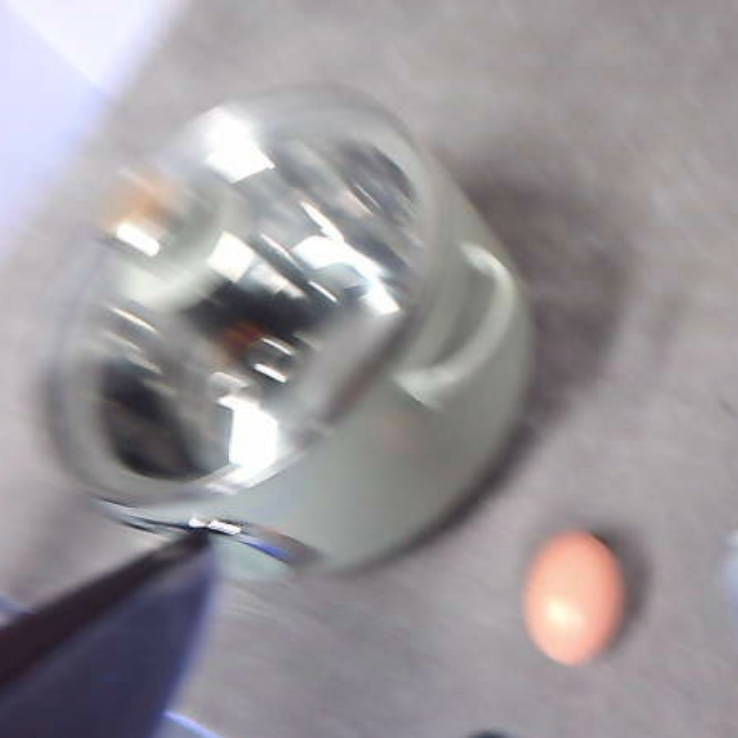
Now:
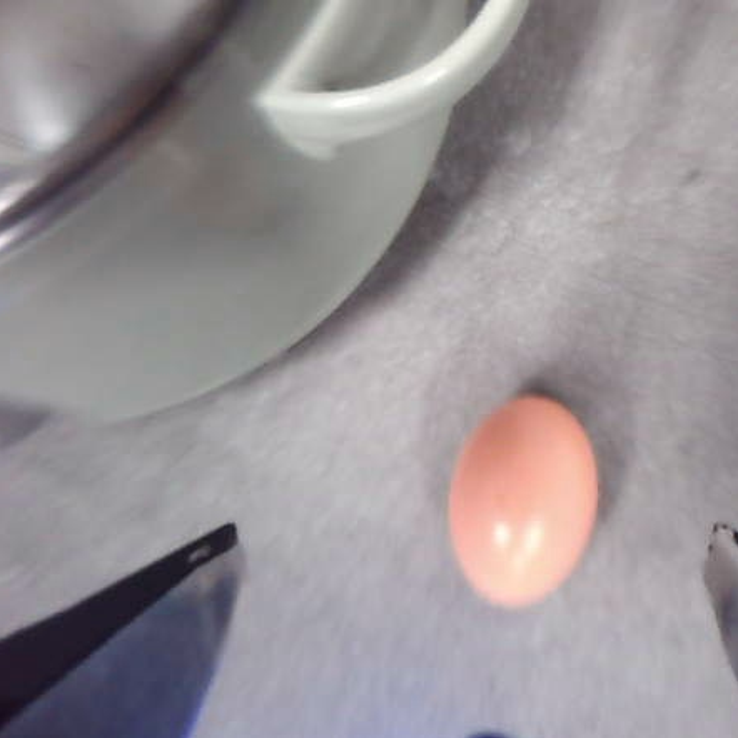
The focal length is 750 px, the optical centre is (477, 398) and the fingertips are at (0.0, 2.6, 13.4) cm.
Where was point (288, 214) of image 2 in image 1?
[427, 441]
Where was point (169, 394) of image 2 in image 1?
[372, 543]
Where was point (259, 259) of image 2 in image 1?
[413, 460]
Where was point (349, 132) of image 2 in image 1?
[446, 392]
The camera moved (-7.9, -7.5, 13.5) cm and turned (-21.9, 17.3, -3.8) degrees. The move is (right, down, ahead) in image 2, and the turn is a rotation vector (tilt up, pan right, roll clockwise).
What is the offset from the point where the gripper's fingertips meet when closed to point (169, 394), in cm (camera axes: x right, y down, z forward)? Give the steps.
Match in image 1: (372, 543)
Lens distortion: small
Corrected for the turn = (372, 543) rotated by (21.9, -17.3, 3.8) degrees = (119, 234)
Shift in y = 234 - 394 = -160 px
Pixels from centre = 234 - 398 = -164 px
Depth = (focal length × move down - pixels from centre × move ahead) / shift = (750 × (-7.5) - (-164) × 13.5) / (-160) = (-5625 - (-2214)) / (-160) = -3411 / (-160) = 21.3 cm
Right of the camera = (x - centre x) × depth / focal length = (169 - 477) × 21.3 / 750 = -8.7 cm
Down from the camera = (y - centre y) × depth / focal length = (394 - 398) × 21.3 / 750 = -0.1 cm
Offset = (right, down, depth) - fingertips = (-8.7, -0.1, 21.3) - (0.0, 2.6, 13.4) = (-8.7, -2.7, 7.9) cm
Between the fingers? no
